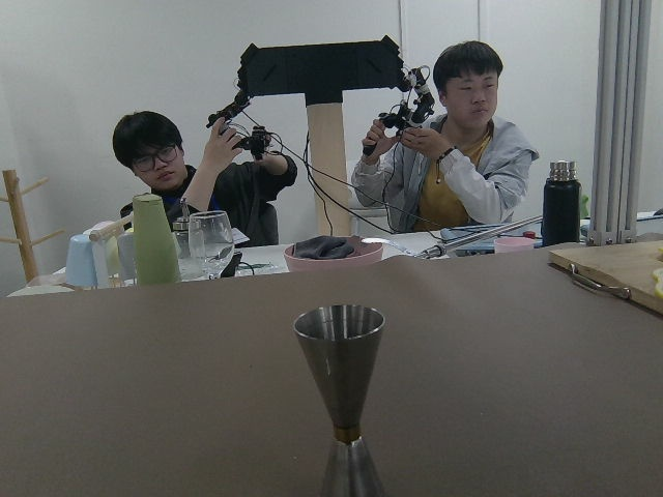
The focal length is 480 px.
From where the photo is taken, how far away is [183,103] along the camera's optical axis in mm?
2514

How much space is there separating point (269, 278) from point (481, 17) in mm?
2387

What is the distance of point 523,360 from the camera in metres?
0.433

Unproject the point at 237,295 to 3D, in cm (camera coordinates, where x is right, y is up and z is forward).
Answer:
(-13.1, -6.2, 67.1)

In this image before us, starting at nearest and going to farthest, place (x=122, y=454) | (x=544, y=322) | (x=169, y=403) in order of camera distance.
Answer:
1. (x=122, y=454)
2. (x=169, y=403)
3. (x=544, y=322)

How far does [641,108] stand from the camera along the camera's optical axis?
2.328 feet

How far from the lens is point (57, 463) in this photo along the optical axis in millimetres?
336

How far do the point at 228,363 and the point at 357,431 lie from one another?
9.46 inches

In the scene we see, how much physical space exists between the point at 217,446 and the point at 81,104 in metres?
2.587

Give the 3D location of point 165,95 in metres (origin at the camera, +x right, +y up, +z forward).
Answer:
(-0.864, 0.806, 2.496)

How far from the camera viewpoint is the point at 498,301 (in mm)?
579

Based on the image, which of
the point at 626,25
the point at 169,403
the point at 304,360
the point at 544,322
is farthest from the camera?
the point at 626,25

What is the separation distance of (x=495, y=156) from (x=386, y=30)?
52.97 inches

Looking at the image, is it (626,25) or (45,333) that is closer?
(45,333)

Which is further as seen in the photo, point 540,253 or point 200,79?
point 200,79

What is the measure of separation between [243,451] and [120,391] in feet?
0.525

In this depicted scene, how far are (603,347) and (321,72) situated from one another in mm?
1037

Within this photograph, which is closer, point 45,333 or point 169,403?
point 169,403

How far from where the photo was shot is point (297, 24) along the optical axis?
8.174ft

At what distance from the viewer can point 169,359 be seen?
0.487m

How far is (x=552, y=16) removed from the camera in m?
2.597

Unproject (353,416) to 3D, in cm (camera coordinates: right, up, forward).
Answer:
(1.1, -8.7, 25.3)

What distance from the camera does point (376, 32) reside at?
2.535m
